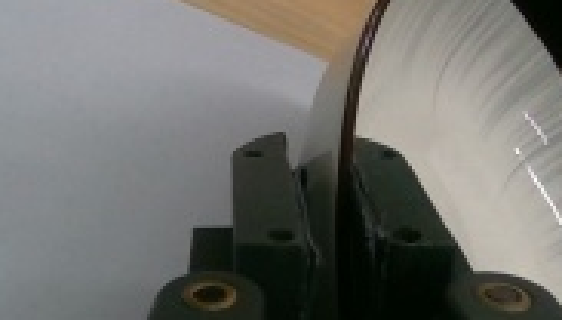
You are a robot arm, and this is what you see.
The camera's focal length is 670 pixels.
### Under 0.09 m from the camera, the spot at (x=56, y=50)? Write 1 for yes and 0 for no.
0

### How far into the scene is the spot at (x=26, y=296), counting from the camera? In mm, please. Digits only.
117

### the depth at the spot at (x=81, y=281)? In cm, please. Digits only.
12.7

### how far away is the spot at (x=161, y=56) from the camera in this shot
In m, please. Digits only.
0.168

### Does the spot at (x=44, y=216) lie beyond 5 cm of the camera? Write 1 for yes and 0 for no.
1

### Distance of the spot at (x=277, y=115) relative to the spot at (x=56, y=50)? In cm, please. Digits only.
6.8

